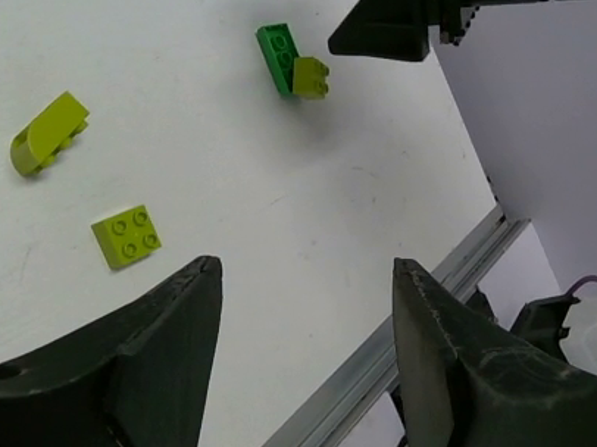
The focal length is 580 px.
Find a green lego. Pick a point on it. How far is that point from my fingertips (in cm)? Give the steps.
Where the fingertips would meet: pixel (304, 270), depth ≈ 14.9 cm
Green lego: pixel (275, 41), depth ≈ 52.1 cm
Ahead = object depth - fingertip depth = 52.1 - 14.9 = 37.2 cm
Right of the fingertips ≈ -4.0 cm
Down from the fingertips ≈ -16.4 cm
Distance = sqrt(ahead^2 + right^2 + down^2) = sqrt(37.2^2 + (-4.0)^2 + (-16.4)^2) = 40.9 cm
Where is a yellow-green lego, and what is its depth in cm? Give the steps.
Pixel: (50, 133)
Opposite edges: (15, 168), (80, 104)
Size in the image = sqrt((80 - 15)^2 + (168 - 104)^2) = 91 px
Actual size ≈ 5.5 cm
Depth = focal length * actual size / size in the image = 580 * 5.5 / 91 = 35.1 cm
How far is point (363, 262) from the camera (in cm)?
55.8
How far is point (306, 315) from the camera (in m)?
0.495
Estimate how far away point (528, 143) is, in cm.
77.0
